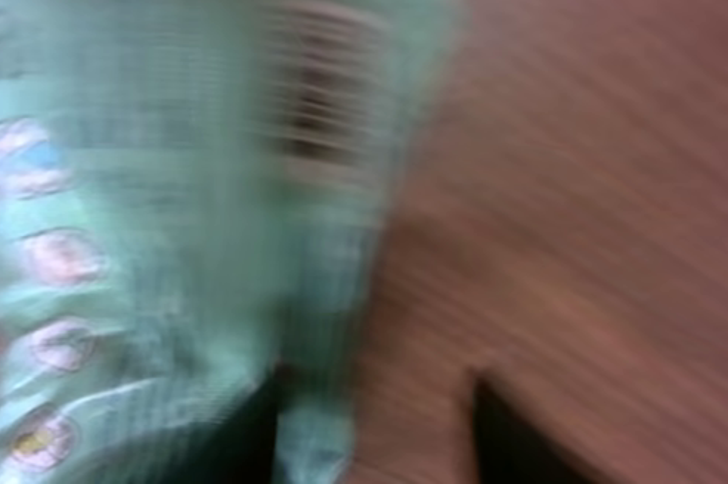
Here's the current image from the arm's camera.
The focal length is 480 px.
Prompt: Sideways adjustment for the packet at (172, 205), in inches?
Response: Roughly 1.7 inches to the left.

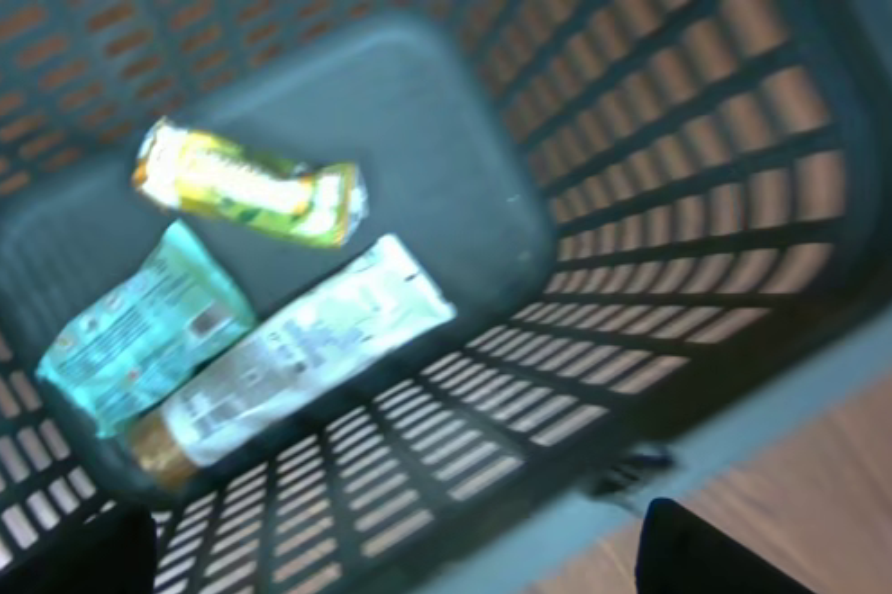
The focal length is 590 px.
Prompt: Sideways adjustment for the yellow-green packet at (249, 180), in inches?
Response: Roughly 3.2 inches to the left.

